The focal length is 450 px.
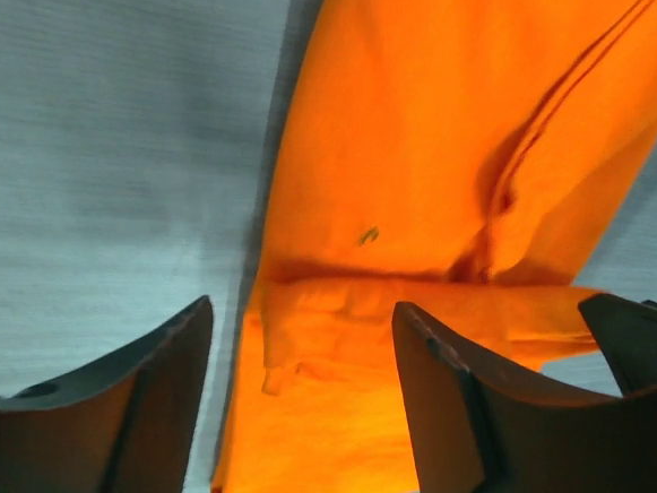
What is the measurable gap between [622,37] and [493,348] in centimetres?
13.4

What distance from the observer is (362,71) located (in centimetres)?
14.7

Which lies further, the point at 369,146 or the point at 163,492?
the point at 369,146

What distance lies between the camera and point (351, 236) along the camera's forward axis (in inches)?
6.91

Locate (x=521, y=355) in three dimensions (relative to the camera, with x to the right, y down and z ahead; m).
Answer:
(0.096, 0.054, 0.221)

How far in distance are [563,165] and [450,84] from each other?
7.4cm

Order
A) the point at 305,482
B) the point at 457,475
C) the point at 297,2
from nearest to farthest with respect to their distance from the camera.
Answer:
the point at 457,475
the point at 297,2
the point at 305,482

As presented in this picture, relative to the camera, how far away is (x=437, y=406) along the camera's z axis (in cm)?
10.0

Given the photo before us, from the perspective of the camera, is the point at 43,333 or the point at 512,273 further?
the point at 512,273

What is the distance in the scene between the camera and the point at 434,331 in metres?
0.109

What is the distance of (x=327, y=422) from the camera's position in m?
0.233

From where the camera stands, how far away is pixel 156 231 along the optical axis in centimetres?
16.5

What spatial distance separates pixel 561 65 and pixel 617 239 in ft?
0.476

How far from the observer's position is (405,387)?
0.430ft

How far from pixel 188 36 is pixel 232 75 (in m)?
0.018

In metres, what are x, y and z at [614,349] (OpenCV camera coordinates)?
(0.119, 0.043, 0.186)

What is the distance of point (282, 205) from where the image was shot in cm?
16.5

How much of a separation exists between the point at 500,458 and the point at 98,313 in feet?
0.520

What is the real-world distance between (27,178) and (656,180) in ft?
0.991

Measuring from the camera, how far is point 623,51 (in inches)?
6.78

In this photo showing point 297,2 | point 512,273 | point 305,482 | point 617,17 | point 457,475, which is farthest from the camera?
point 305,482

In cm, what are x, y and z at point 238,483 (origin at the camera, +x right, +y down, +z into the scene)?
(-4.7, 12.4, 22.8)
